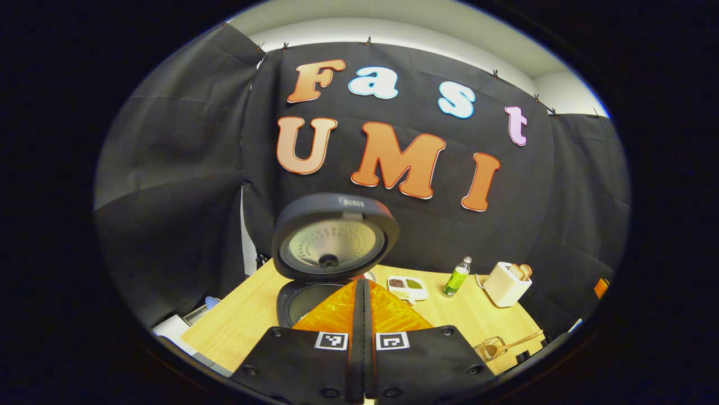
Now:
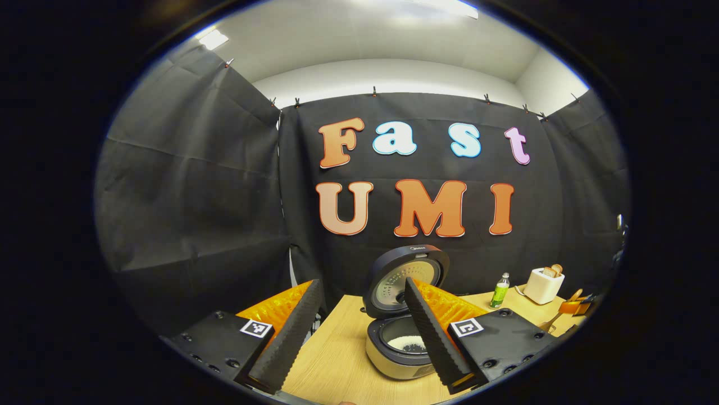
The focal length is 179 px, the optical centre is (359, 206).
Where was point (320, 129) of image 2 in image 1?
[298, 67]
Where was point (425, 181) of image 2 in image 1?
[398, 128]
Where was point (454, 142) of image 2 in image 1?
[443, 98]
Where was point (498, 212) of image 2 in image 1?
[476, 184]
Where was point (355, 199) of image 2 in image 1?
[315, 136]
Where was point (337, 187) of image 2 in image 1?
[299, 121]
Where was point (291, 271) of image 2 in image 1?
[241, 210]
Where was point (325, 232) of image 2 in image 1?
[280, 169]
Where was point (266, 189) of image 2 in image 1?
[227, 122]
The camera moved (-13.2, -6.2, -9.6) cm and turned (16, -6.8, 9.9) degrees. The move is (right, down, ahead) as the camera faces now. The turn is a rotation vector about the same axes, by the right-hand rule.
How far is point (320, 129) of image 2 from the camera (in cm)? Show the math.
In image 1: (298, 67)
Lens distortion: too large to triangulate
Estimated depth ≈ 102.5 cm
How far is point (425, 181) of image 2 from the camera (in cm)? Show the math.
In image 1: (398, 128)
Lens distortion: too large to triangulate
Estimated depth ≈ 87.6 cm
